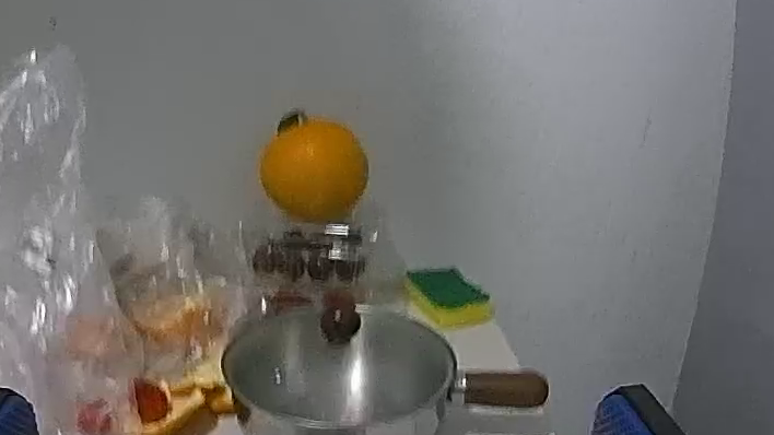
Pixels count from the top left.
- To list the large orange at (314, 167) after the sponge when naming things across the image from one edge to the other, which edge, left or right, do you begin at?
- right
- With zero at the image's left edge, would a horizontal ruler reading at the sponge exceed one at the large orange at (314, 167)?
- yes
